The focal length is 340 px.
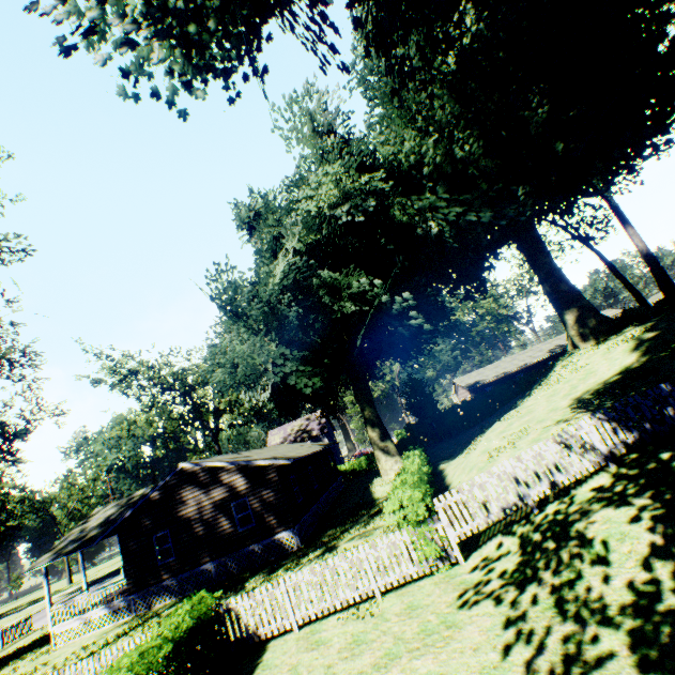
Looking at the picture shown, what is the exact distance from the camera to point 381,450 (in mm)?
27613

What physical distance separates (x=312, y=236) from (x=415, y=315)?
7.50 meters

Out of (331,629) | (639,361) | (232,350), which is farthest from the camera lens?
(232,350)

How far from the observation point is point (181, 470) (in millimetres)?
20685

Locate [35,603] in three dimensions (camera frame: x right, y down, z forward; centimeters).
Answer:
(-4530, 3993, 5152)

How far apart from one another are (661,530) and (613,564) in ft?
3.80

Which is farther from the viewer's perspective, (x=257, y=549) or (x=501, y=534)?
(x=257, y=549)

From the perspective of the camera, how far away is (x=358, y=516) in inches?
809

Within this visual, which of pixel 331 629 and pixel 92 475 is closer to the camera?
pixel 331 629

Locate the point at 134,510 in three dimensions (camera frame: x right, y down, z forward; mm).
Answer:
(-12146, 10328, 20475)

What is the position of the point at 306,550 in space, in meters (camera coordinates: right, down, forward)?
(-1.62, 11.04, 17.81)

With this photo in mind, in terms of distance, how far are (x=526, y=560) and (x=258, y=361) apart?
21.0 metres

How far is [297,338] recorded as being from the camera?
2266 cm

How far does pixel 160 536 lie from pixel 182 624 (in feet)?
58.8

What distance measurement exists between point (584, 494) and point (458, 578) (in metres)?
4.11

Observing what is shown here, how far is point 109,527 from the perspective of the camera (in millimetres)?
19821

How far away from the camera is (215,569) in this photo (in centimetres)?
1912

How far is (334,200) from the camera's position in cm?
2017

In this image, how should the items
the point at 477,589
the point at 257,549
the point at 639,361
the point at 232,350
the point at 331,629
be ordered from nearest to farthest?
the point at 477,589, the point at 331,629, the point at 639,361, the point at 257,549, the point at 232,350

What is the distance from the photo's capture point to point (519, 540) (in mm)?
9180

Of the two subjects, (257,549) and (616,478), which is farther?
(257,549)

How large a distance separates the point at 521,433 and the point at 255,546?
50.0 ft

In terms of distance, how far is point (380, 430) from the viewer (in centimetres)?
2798
